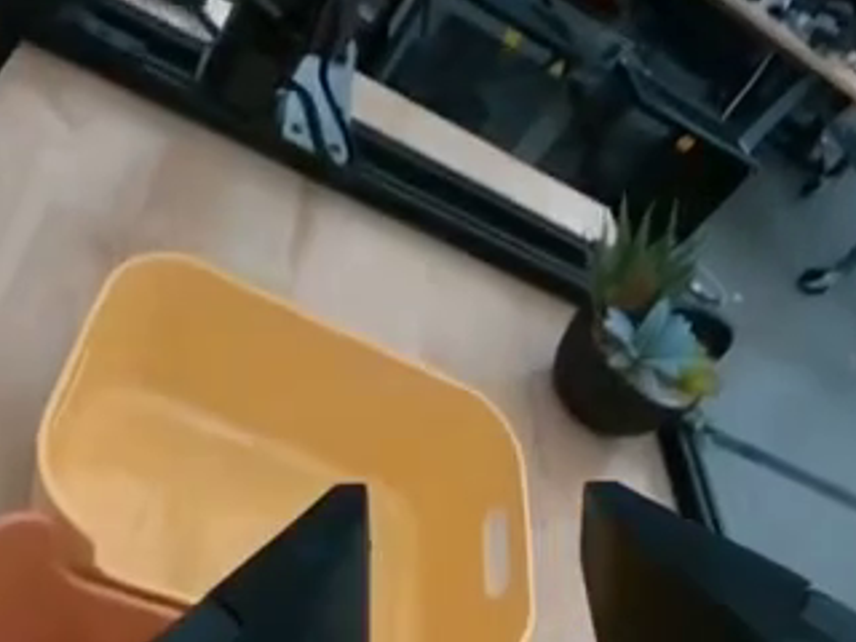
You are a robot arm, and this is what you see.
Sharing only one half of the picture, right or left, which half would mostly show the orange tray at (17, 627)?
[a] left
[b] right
[a]
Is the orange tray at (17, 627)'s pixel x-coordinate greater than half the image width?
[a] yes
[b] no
[b]
